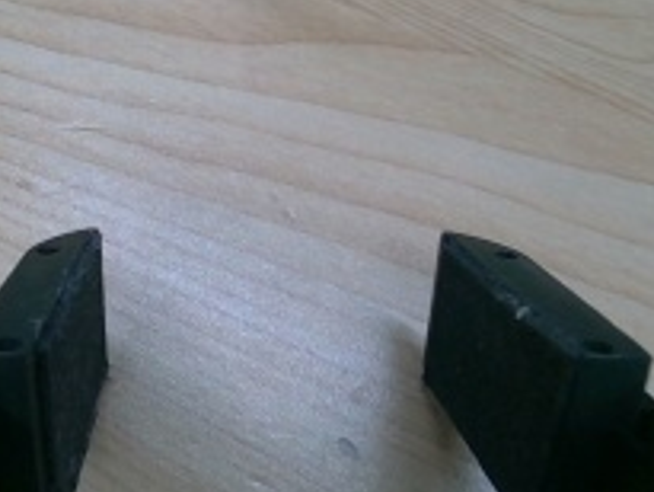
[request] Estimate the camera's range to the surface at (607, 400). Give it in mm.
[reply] around 73 mm
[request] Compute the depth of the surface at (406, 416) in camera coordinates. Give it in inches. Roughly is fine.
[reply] around 4 in
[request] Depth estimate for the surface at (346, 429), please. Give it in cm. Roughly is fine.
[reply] around 10 cm
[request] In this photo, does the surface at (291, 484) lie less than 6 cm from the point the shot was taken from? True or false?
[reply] false
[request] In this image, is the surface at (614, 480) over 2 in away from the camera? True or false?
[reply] true
